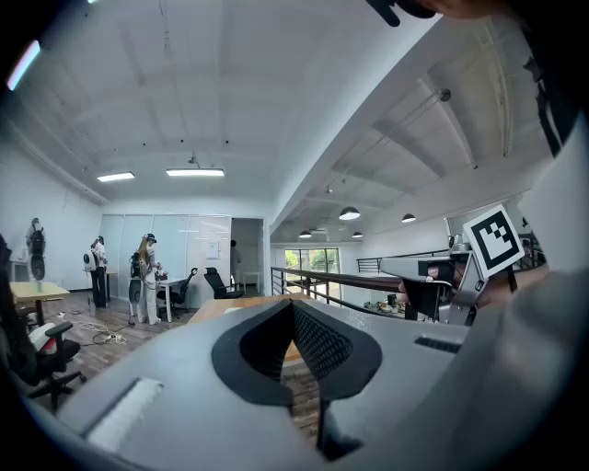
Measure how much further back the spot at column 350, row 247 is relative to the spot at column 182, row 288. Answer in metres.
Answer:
5.28 m
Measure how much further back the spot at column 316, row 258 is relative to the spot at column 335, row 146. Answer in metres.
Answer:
5.94 m
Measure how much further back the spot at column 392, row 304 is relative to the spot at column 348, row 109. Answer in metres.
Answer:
6.62 m
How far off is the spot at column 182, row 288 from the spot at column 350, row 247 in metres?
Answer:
7.75 m
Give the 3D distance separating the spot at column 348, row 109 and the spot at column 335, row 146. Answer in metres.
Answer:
0.35 m
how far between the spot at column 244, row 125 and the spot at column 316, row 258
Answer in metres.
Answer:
6.33 m
